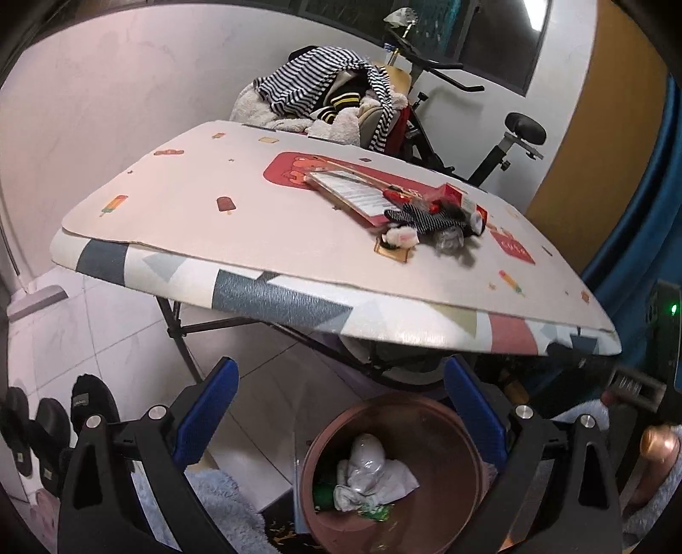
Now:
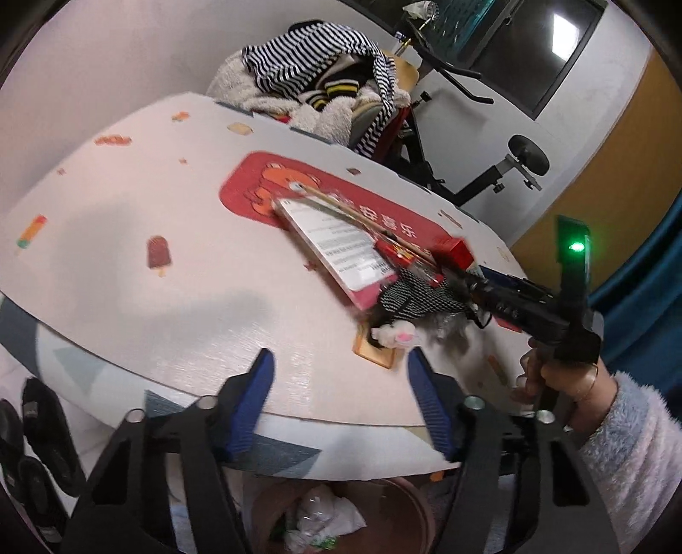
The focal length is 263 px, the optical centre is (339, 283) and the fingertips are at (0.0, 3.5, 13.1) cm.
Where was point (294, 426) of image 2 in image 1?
[330, 289]
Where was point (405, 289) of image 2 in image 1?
[408, 216]
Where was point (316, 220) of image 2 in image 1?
[338, 182]
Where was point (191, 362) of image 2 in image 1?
[254, 253]
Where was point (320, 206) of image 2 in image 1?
[340, 176]
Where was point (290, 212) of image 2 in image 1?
[318, 178]
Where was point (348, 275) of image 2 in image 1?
[364, 208]
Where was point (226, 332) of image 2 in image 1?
[279, 238]
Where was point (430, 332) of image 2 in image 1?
[436, 247]
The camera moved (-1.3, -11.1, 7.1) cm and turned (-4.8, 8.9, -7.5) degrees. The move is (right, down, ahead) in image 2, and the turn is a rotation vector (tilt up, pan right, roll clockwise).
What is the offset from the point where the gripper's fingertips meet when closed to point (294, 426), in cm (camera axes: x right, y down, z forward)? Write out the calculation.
Same point in image 1: (330, 289)
Lens distortion: too large to triangulate
Depth ≈ 15.3 cm
Right of the camera ≈ -3.0 cm
Down from the camera ≈ 9.4 cm
Offset = (right, down, depth) - fingertips = (-3.0, 9.4, 15.3) - (0.0, 3.5, 13.1) = (-3.0, 5.9, 2.2) cm
Between the fingers? no
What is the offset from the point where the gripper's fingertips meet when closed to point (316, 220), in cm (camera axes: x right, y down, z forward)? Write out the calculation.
Same point in image 1: (338, 182)
Lens distortion: too large to triangulate
Depth ≈ 27.2 cm
Right of the camera ≈ -2.4 cm
Down from the camera ≈ -6.7 cm
Offset = (right, down, depth) - fingertips = (-2.4, -6.7, 27.2) - (0.0, 3.5, 13.1) = (-2.4, -10.2, 14.1) cm
Between the fingers? no
